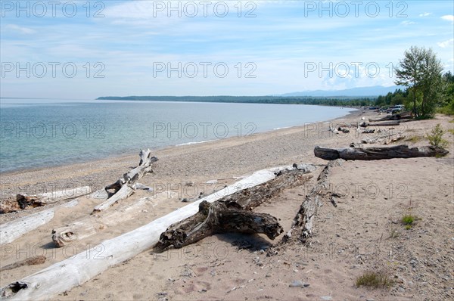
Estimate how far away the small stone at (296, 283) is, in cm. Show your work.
Opposite edges: (289, 284), (305, 285)
Actual span: about 22.5 cm
Apparent span = sqrt((305 - 289)^2 + (285 - 284)^2) = 16 px
Focal length: about 350 px
Distance from the camera = focal length * actual span / apparent span = 350 * 22.5 / 16 = 492.2 cm
